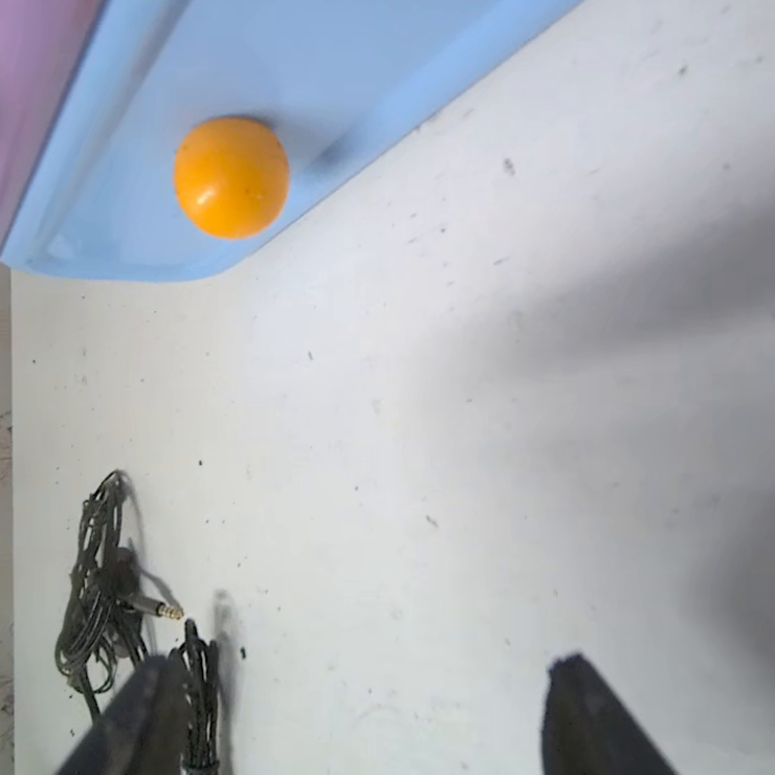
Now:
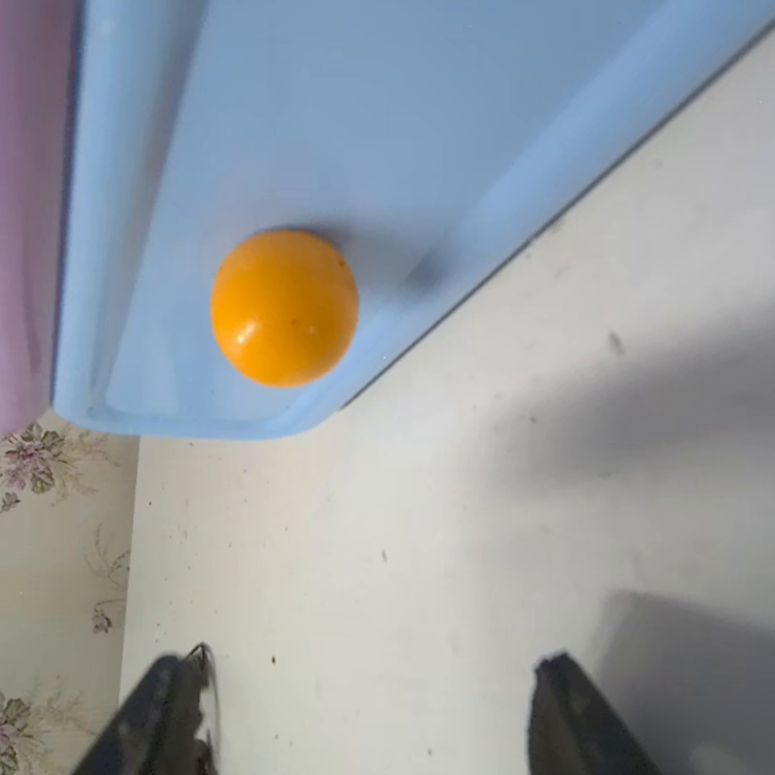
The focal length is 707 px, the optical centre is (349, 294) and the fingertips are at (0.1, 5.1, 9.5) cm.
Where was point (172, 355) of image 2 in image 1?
[117, 214]
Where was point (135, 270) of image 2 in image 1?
[104, 146]
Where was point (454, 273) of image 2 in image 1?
[355, 153]
